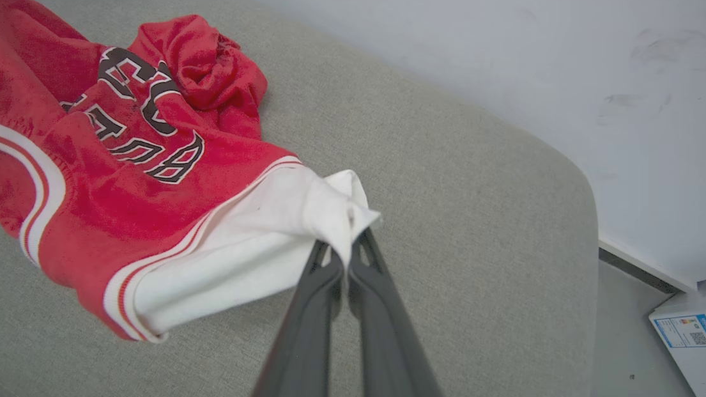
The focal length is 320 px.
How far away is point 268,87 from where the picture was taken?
365 millimetres

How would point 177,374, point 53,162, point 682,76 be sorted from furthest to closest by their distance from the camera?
point 682,76 > point 177,374 > point 53,162

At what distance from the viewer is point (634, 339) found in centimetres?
73.5

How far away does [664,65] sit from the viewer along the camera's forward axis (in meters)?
0.450

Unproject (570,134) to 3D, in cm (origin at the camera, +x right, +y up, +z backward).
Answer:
(40.0, 11.8, -58.8)

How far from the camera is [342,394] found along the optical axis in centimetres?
24.7

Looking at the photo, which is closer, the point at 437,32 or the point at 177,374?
the point at 177,374

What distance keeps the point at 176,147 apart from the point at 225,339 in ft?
0.536

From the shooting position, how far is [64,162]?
17.6 cm

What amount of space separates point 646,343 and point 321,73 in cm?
96.1

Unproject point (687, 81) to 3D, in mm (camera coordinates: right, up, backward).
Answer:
(484, 169, -450)

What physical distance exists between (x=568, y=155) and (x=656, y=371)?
0.572 m

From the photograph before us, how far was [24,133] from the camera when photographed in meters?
0.176

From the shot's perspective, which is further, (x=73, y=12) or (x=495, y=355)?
(x=73, y=12)

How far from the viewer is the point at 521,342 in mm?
300

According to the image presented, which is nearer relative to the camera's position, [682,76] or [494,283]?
[494,283]

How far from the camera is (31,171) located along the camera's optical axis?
6.78 inches

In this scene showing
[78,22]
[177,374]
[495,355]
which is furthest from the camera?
[78,22]

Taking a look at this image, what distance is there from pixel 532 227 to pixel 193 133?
369 millimetres

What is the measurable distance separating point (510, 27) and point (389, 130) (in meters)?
0.301

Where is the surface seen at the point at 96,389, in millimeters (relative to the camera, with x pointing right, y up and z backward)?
(-198, -147, -222)

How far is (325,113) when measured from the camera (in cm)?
36.6

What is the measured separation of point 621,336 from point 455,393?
0.735m
